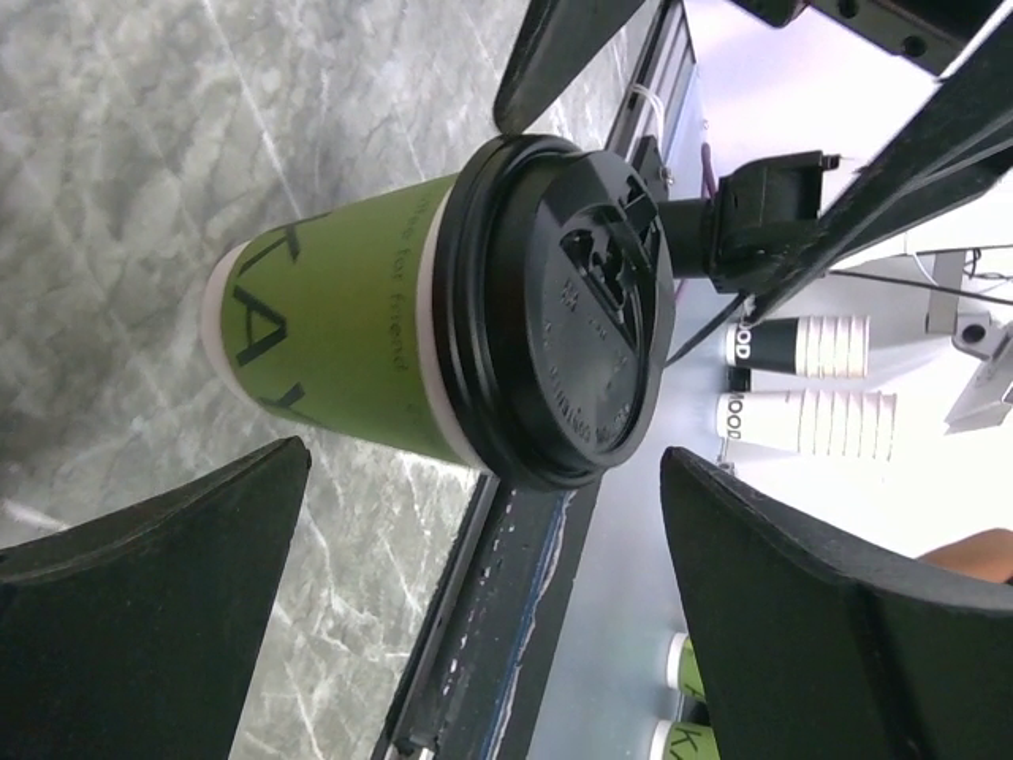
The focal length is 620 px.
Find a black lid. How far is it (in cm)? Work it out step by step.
Location: (554, 300)
Endpoints: (553, 138), (553, 488)
Size in pixels = 488 - 138 = 350 px
Actual size: about 8.2 cm
Depth = focal length * actual size / size in pixels = 620 * 8.2 / 350 = 14.5 cm
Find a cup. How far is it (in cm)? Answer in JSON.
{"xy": [477, 317], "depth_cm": 12.5}
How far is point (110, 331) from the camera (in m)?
0.171
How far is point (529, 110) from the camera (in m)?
0.169
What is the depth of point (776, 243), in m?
0.417
